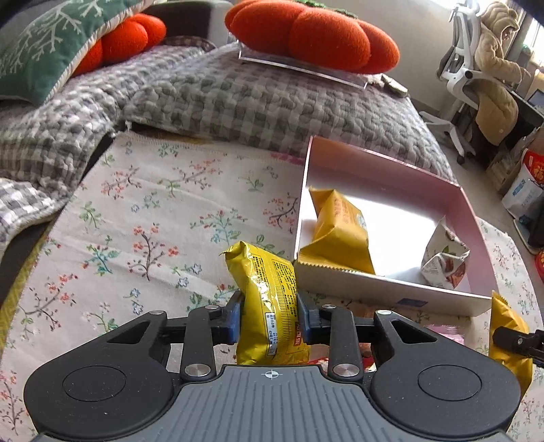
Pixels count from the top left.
The grey checked sofa cover seen at column 272, row 102 is farther from the camera than the yellow-orange packet seen at column 340, row 231 by 5 inches.
The open pink box seen at column 391, row 289 is farther from the camera than the glossy yellow snack packet seen at column 267, row 303 by 3 inches.
The surface at column 428, row 56 is farther from the camera than the floral cloth seen at column 153, row 221 by 46 inches.
Depth-wise, the surface at column 424, row 60 exceeds the white nut-print packet seen at column 444, row 257 by 49 inches.
Comparing the surface at column 64, row 224 and the surface at column 214, row 95, the smaller distance from the camera belongs to the surface at column 64, row 224.
The camera is separated from the surface at column 302, row 235 by 10 inches.
